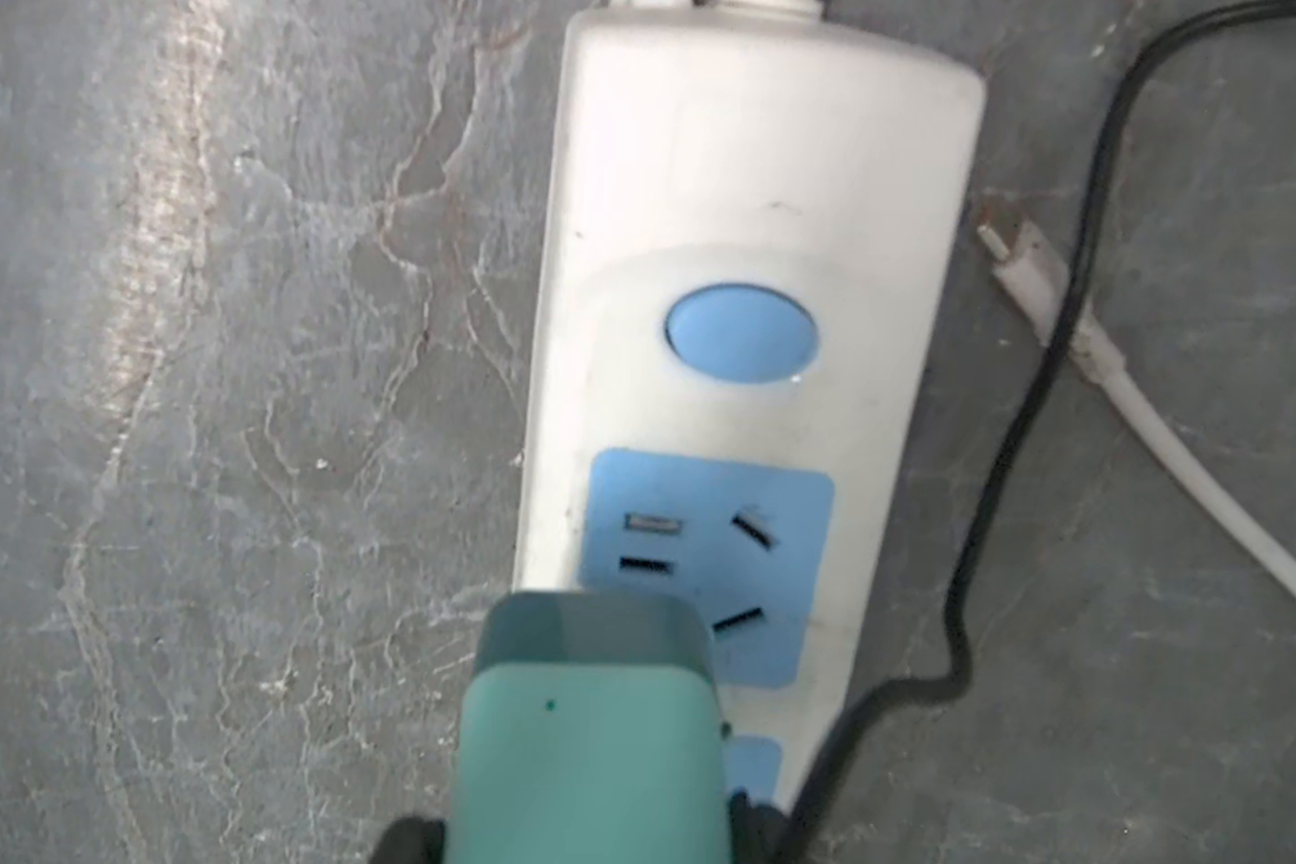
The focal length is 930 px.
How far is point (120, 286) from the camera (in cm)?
15.0
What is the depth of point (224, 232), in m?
0.148
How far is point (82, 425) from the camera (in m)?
0.158
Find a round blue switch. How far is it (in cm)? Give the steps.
Location: (739, 336)
Endpoints: (665, 321), (816, 346)
Apparent size = √((816 − 665)² + (346 − 321)²) = 153 px
Actual size ≈ 2.0 cm
Distance from the camera = focal length × actual size ÷ apparent size = 930 × 2.0 ÷ 153 = 12.2 cm
